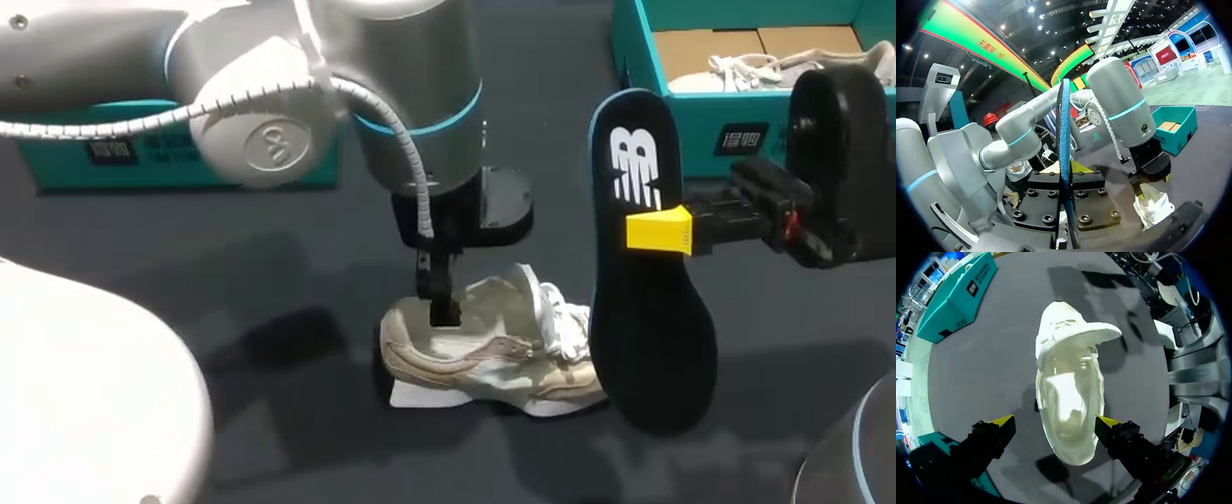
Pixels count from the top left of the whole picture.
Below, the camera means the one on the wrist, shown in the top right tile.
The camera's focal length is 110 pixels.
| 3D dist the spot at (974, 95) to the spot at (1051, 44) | 6.19m |
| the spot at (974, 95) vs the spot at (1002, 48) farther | The spot at (974, 95) |
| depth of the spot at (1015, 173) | 1.18m |
